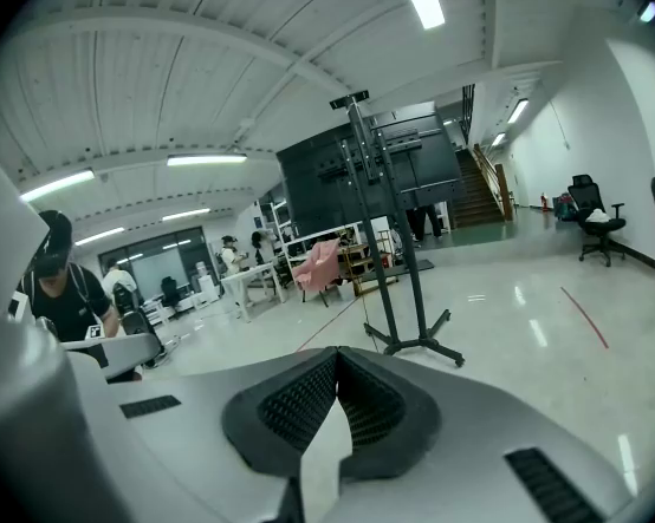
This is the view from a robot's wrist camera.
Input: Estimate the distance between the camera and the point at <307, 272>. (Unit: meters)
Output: 2.78 m
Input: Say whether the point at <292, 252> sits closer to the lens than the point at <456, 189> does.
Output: no
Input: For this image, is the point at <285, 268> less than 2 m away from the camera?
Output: no
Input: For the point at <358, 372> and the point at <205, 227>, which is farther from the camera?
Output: the point at <205, 227>
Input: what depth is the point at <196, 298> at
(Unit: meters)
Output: 4.58 m
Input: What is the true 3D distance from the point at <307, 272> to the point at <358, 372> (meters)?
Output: 2.72 m
